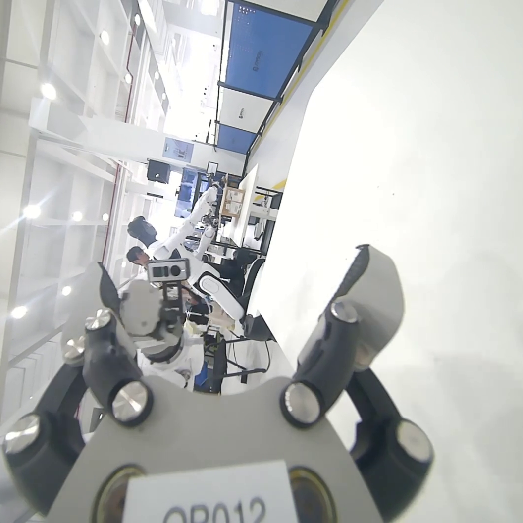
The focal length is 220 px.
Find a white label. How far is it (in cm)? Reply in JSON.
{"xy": [254, 493], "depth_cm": 4.5}
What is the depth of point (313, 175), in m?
0.45
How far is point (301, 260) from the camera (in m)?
0.43
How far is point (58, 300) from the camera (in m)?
4.24
